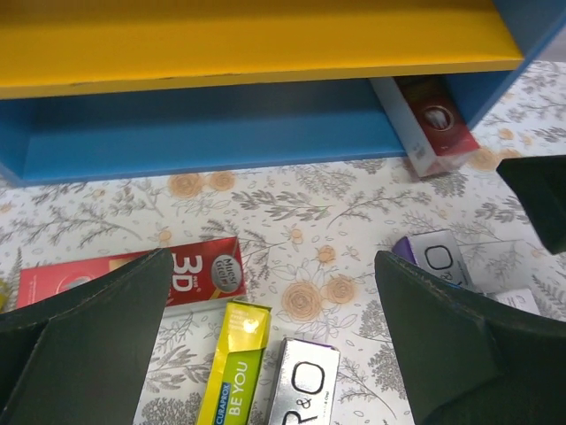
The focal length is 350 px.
Would a person carrying the red box at (207, 274) over to the silver toothpaste box at (302, 398) have to move it toward the right or the left side of the photo?
Answer: right
When the red box at (207, 274) is moved to the silver toothpaste box at (302, 398), is the motion up or down in the image?
Answer: down
Is it true that advancing the gripper 4 inches would make its fingertips undershoot the red box at (207, 274)? Answer yes or no.
Answer: no
